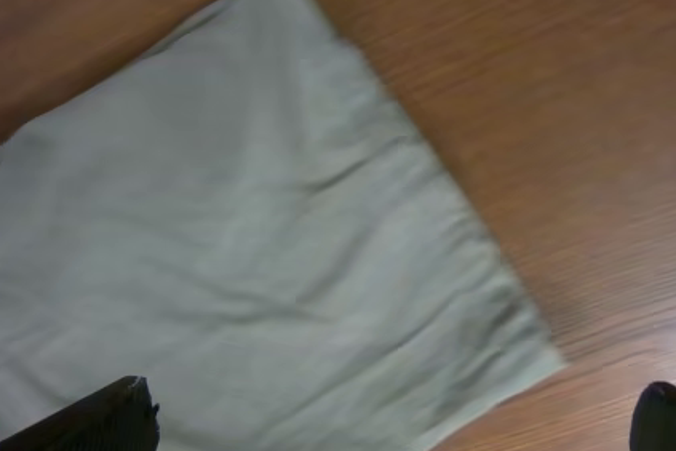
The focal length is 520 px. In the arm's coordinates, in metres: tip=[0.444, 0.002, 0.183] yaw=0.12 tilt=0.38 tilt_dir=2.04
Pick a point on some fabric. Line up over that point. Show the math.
Fabric: at (214, 237)
Going straight down, the gripper lands at: (442, 256)
Error right in the picture ≈ -0.134 m
Error up in the picture ≈ 0.007 m
Picture right, in the arm's axes = (cos(yaw), sin(yaw)) = (cos(0.12), sin(0.12)) = (0.993, 0.120)
Picture up, in the arm's axes = (-sin(yaw), cos(yaw)) = (-0.120, 0.993)
Move = error right · picture right + error up · picture up = -0.134 · (0.993, 0.120) + 0.007 · (-0.120, 0.993) = (-0.134, -0.009) m
Goal = tip + move = (0.444, 0.002) + (-0.134, -0.009) = (0.310, -0.007) m
Distance to move = √((-0.134)² + (-0.009)²) = 0.134 m
Lined up before moving (within 0.02 m)? 0.134 ≥ 0.02, so no
